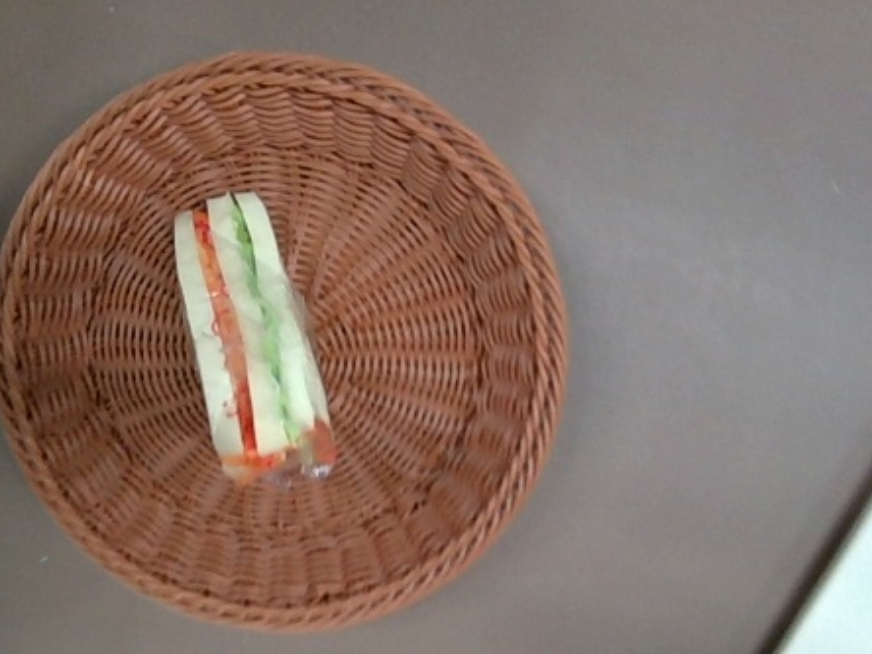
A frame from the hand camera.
**Question:** If the wrist turned the camera toward the sandwich, would it be turning right or left?
A) right
B) left
**Answer:** B

**Question:** Would turning the camera right reduce the error in centring the sandwich?
A) no
B) yes
**Answer:** A

